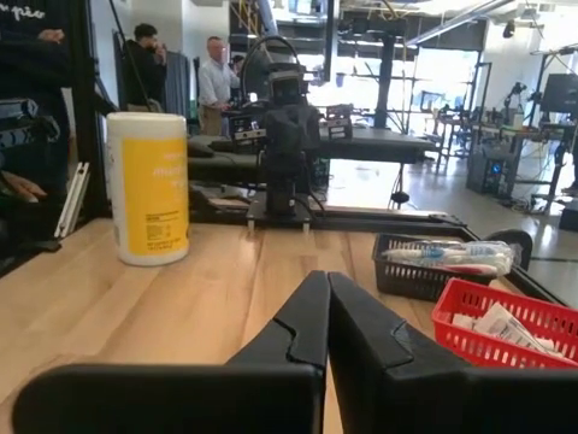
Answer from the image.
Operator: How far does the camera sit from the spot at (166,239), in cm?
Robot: around 57 cm
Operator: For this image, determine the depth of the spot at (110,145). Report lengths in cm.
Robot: around 53 cm
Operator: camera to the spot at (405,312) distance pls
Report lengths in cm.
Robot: around 48 cm
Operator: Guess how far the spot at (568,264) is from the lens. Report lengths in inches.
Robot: around 111 in
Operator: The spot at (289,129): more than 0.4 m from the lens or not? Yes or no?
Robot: yes
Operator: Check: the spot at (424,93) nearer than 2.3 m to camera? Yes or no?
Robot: no
